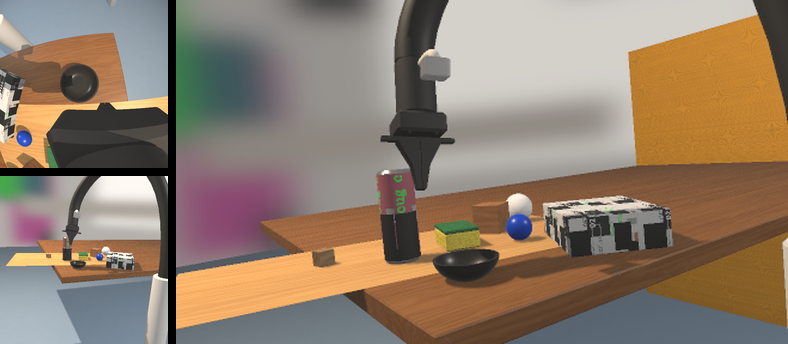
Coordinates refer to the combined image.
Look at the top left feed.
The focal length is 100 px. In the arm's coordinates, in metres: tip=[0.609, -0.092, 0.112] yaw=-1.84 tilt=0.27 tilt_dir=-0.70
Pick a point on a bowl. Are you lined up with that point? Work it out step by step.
Bowl: pixel (79, 83)
Where the gripper would land: (95, 99)
Gap right in the image ≈ -0.038 m
Gap up in the image ≈ 0.038 m
Image right, in the arm's axes = (cos(yaw), sin(yaw)) = (cos(-1.84), sin(-1.84)) = (-0.266, -0.964)
Image up, in the arm's axes = (-sin(yaw), cos(yaw)) = (0.964, -0.266)
Move = gap right * image right + gap up * image up = -0.038 * (-0.266, -0.964) + 0.038 * (0.964, -0.266) = (0.047, 0.027) m
New position = tip + move = (0.609, -0.092) + (0.047, 0.027) = (0.656, -0.065) m
Length of the move = sqrt(0.047^2 + 0.027^2) = 0.054 m
Lined up (within 0.02 m)? 0.054 >= 0.02, so no
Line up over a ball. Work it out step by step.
Ball: pixel (24, 138)
Where the gripper would land: (95, 99)
Gap right in the image ≈ -0.172 m
Gap up in the image ≈ -0.092 m
Image right, in the arm's axes = (cos(yaw), sin(yaw)) = (cos(-1.84), sin(-1.84)) = (-0.266, -0.964)
Image up, in the arm's axes = (-sin(yaw), cos(yaw)) = (0.964, -0.266)
Move = gap right * image right + gap up * image up = -0.172 * (-0.266, -0.964) + (-0.092) * (0.964, -0.266) = (-0.043, 0.190) m
New position = tip + move = (0.609, -0.092) + (-0.043, 0.190) = (0.566, 0.098) m
Length of the move = sqrt((-0.043)^2 + 0.190^2) = 0.195 m
Lined up already (within 0.02 m)? 0.195 >= 0.02, so no
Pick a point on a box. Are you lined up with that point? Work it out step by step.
Box: pixel (2, 101)
Where the gripper would land: (95, 99)
Gap right in the image ≈ -0.217 m
Gap up in the image ≈ -0.005 m
Image right, in the arm's axes = (cos(yaw), sin(yaw)) = (cos(-1.84), sin(-1.84)) = (-0.266, -0.964)
Image up, in the arm's axes = (-sin(yaw), cos(yaw)) = (0.964, -0.266)
Move = gap right * image right + gap up * image up = -0.217 * (-0.266, -0.964) + (-0.005) * (0.964, -0.266) = (0.053, 0.211) m
New position = tip + move = (0.609, -0.092) + (0.053, 0.211) = (0.662, 0.119) m
Length of the move = sqrt(0.053^2 + 0.211^2) = 0.218 m
Lined up (within 0.02 m)? 0.218 >= 0.02, so no
